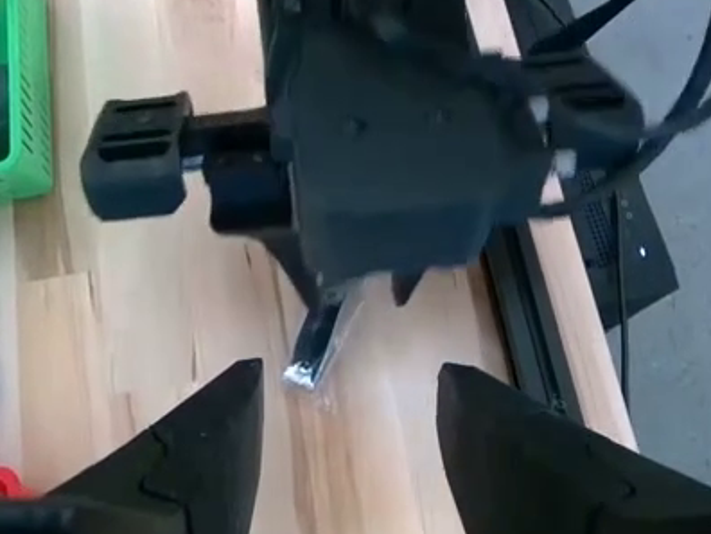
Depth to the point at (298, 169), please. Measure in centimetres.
~13.5 centimeters
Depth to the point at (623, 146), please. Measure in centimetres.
~18.9 centimeters
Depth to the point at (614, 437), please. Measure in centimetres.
~25.9 centimeters
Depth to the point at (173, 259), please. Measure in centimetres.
~28.2 centimeters
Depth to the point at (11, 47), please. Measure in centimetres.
~24.6 centimeters
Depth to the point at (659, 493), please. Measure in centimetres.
~6.3 centimeters
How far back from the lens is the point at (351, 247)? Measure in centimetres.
~13.9 centimeters
